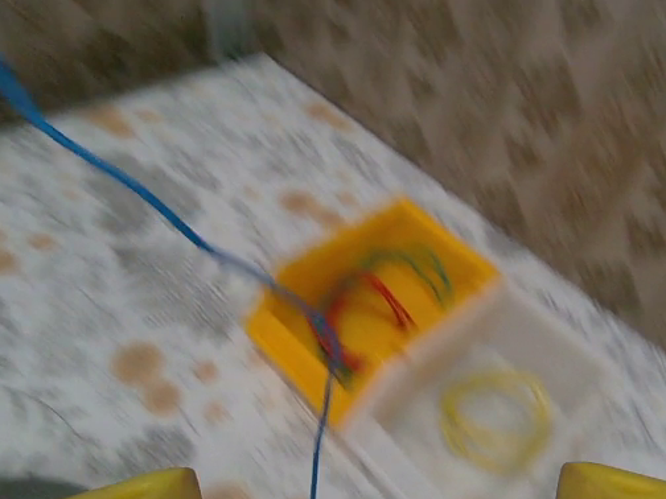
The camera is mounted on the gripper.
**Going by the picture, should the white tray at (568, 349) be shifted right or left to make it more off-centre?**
Right.

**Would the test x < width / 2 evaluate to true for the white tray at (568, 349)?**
No.

